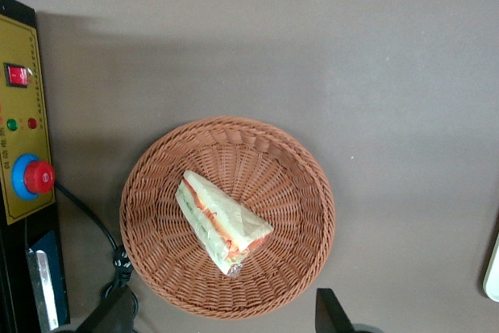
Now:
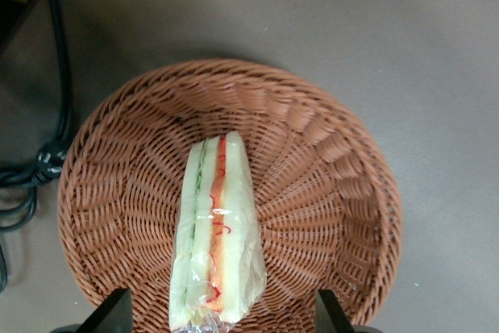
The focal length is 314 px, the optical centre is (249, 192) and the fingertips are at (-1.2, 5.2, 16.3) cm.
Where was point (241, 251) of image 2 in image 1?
[228, 217]
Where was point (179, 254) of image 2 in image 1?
[204, 241]
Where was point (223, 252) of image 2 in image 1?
[219, 223]
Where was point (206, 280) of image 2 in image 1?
[222, 241]
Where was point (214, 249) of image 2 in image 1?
[215, 225]
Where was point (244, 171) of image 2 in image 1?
[204, 183]
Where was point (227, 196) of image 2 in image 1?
[203, 200]
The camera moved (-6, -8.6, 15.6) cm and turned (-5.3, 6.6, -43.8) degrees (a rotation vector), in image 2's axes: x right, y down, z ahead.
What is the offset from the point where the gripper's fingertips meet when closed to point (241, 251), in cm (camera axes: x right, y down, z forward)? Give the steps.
Match in image 1: (228, 217)
Lens distortion: small
With the camera's turn undone = (228, 217) rotated by (5.3, -6.6, 43.8) degrees = (194, 156)
Parallax in y = 156 - 251 = -95 px
Pixels from centre = 156 - 192 = -36 px
Depth = (focal length × move down - pixels from centre × move ahead) / parallax = (314 × (-8.6) - (-36) × 15.6) / (-95) = (-2700.4 - (-561.6)) / (-95) = -2138.8 / (-95) = 22.5 cm
Right of the camera = (x - centre x) × depth / focal length = (241 - 249) × 22.5 / 314 = -0.6 cm
Down from the camera = (y - centre y) × depth / focal length = (251 - 192) × 22.5 / 314 = 4.2 cm
From the fingertips = (right, down, depth) - fingertips = (-0.6, 4.2, 22.5) - (-1.2, 5.2, 16.3) = (0.6, -1.0, 6.2) cm
If I closed now, would that point be between the fingertips? no
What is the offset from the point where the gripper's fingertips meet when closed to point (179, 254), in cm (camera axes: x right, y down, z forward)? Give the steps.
Match in image 1: (204, 241)
Lens distortion: small
With the camera's turn undone = (204, 241) rotated by (5.3, -6.6, 43.8) degrees = (159, 156)
Parallax in y = 156 - 254 = -98 px
Pixels from centre = 156 - 192 = -36 px
Depth = (focal length × move down - pixels from centre × move ahead) / parallax = (314 × (-8.6) - (-36) × 15.6) / (-98) = (-2700.4 - (-561.6)) / (-98) = -2138.8 / (-98) = 21.8 cm
Right of the camera = (x - centre x) × depth / focal length = (179 - 249) × 21.8 / 314 = -4.9 cm
Down from the camera = (y - centre y) × depth / focal length = (254 - 192) × 21.8 / 314 = 4.3 cm
From the fingertips = (right, down, depth) - fingertips = (-4.9, 4.3, 21.8) - (-1.2, 5.2, 16.3) = (-3.7, -0.9, 5.5) cm
If I closed now, would that point be between the fingertips? no
